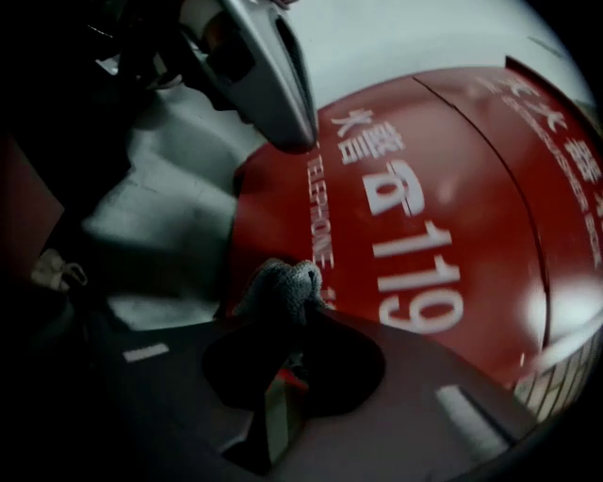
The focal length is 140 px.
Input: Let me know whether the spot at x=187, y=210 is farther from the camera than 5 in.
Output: yes
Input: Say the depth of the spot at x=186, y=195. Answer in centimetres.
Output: 19 cm
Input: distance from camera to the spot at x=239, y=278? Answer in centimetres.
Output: 17 cm
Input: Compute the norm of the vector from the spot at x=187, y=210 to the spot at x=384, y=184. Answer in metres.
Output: 0.26 m
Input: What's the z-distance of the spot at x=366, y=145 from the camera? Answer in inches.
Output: 5 in
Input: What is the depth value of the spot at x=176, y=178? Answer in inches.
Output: 7 in
